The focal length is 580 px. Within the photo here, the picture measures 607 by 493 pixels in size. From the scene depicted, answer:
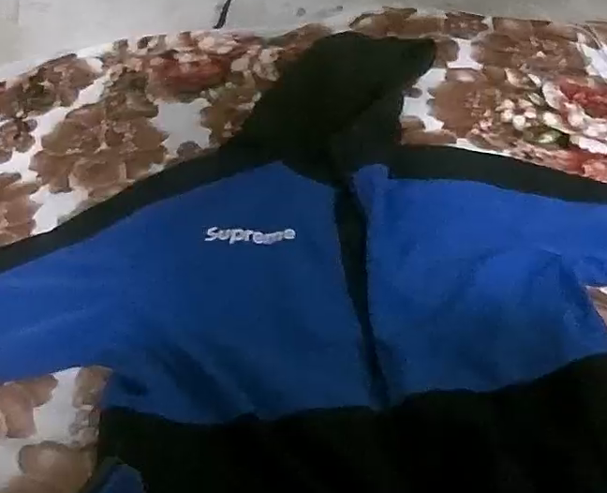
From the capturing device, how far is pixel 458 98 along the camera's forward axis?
86.8 cm

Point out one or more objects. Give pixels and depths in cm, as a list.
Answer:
- black hood (349,90): 80.1 cm
- jacket (359,362): 51.7 cm

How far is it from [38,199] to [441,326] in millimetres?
557

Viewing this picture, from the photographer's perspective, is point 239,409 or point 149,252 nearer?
point 239,409

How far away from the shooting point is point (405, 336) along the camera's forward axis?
0.526m

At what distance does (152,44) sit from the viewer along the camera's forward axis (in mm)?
935

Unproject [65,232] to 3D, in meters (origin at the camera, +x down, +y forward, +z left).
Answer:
(-0.022, 0.669, 0.295)

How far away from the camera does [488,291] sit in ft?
1.869

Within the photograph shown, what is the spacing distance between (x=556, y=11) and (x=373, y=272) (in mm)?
740

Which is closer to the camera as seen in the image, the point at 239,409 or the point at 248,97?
the point at 239,409

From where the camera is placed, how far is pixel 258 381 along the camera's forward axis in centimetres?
48.7

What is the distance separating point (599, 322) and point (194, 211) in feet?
1.496

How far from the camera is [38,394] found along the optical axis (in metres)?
0.509

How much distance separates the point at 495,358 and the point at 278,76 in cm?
59.1

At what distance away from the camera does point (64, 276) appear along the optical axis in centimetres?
59.7

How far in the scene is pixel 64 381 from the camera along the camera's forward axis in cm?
52.1

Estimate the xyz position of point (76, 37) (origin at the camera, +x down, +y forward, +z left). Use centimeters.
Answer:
(-38.0, 93.4, 41.4)

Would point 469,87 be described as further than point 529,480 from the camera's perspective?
Yes
